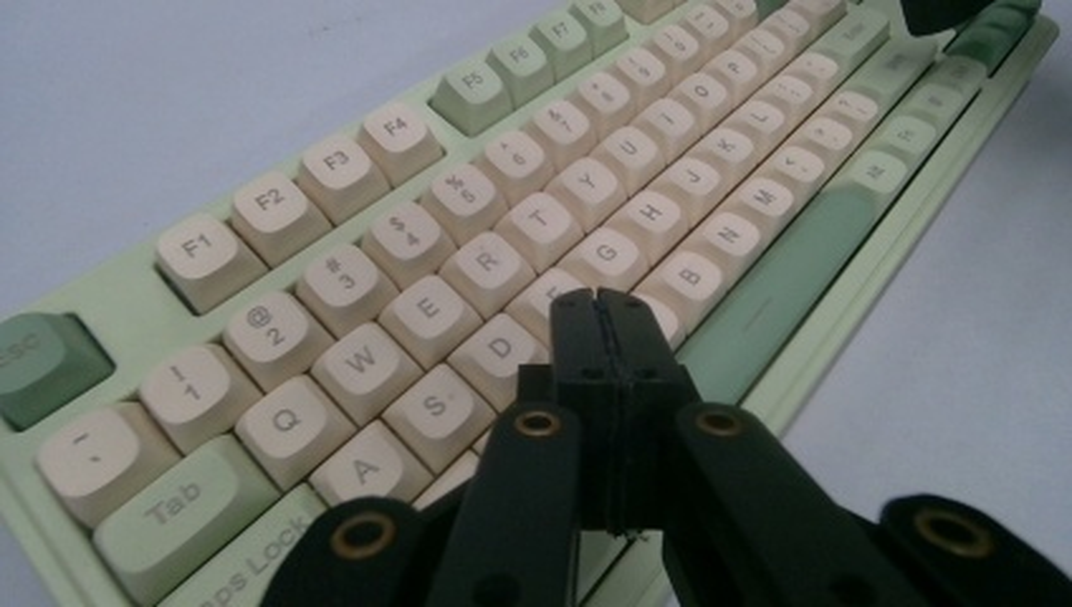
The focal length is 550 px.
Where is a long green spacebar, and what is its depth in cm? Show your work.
Location: (731, 347)
Opposite edges: (752, 270), (806, 312)
Span in pixels = √((806 - 752)² + (312 - 270)²) = 68 px
Actual span ≈ 1.7 cm
Distance from the camera = focal length × actual span / span in pixels = 550 × 1.7 / 68 = 13.8 cm
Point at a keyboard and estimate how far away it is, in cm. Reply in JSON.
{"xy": [701, 155], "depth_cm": 16.2}
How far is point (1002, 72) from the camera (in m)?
0.205
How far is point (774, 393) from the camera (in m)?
0.129
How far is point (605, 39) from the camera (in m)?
0.183
